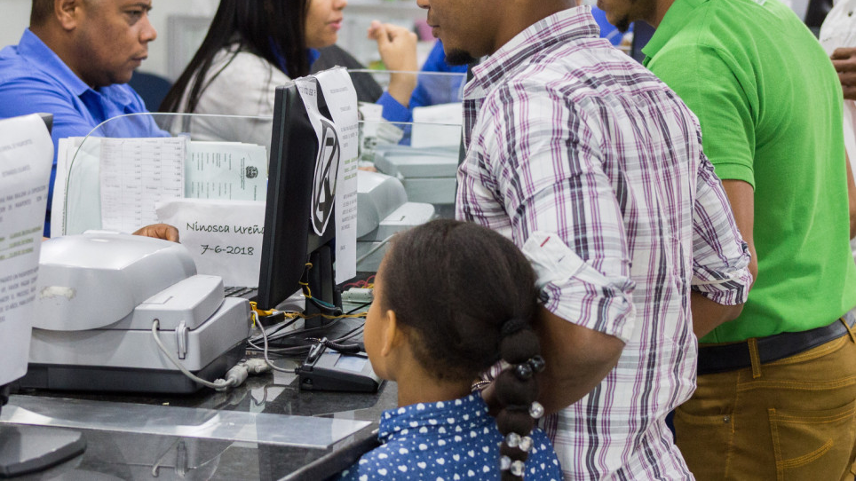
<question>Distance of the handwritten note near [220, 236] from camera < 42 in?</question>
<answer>nope</answer>
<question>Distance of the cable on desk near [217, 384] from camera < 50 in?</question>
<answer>nope</answer>
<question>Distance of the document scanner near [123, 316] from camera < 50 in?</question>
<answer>nope</answer>
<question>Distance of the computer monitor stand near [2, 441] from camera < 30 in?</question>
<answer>nope</answer>
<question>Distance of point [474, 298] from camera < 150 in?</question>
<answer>yep</answer>
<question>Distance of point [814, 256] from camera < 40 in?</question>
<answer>nope</answer>
